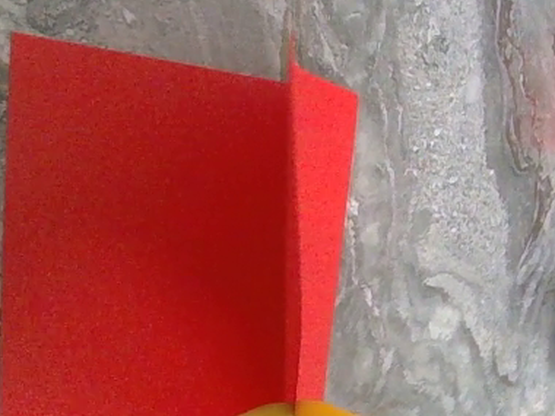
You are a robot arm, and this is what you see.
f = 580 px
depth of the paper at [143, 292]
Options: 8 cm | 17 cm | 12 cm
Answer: 12 cm
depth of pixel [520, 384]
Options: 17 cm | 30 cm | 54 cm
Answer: 30 cm
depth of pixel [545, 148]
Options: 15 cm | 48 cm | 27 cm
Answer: 27 cm
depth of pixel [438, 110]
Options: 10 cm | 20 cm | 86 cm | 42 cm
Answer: 20 cm
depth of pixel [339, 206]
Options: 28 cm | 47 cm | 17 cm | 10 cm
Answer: 17 cm
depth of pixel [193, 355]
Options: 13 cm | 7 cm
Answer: 13 cm
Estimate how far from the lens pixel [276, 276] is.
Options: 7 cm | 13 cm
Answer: 13 cm
